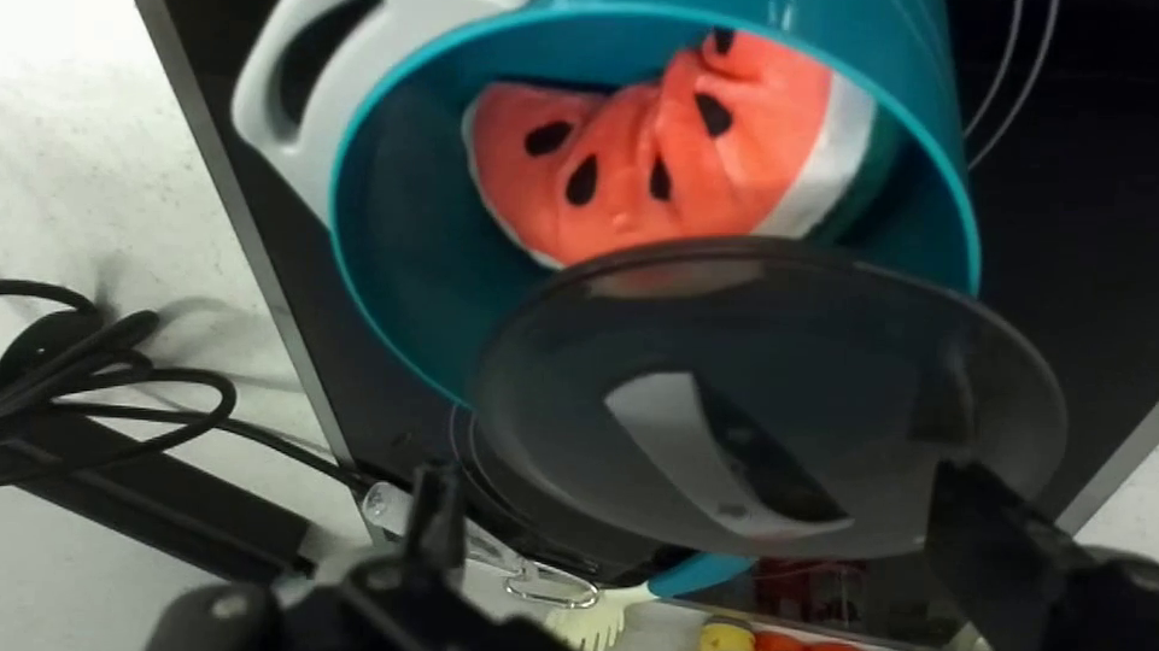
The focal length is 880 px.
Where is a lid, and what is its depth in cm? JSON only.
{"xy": [772, 412], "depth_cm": 15.3}
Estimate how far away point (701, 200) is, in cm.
17.3
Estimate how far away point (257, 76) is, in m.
0.135
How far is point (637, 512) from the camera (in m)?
0.184
